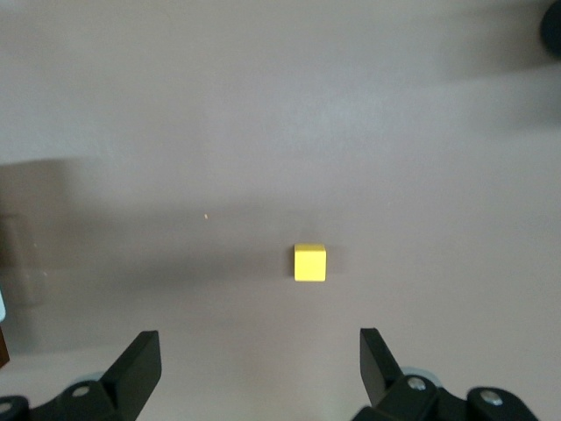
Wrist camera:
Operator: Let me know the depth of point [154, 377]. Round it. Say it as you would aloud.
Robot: Fifteen centimetres
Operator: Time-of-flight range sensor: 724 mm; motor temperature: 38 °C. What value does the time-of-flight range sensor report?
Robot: 724 mm
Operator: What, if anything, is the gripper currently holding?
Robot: Nothing; the gripper is open and empty.
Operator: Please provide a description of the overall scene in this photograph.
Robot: A small yellow block rests on a plain, pale grey surface near the centre of the view. Two black gripper fingers extend in from the bottom edge, and parts of a few other objects are visible at the left edge and the upper right corner. Soft shadows fall across the surface.
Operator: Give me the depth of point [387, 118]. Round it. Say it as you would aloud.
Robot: Fifty-four centimetres
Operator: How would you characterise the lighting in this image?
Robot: Fairly dim and diffuse, with soft shadows.
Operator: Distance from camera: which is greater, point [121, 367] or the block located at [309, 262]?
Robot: The block located at [309, 262]
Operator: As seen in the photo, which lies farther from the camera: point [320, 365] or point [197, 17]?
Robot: Point [320, 365]
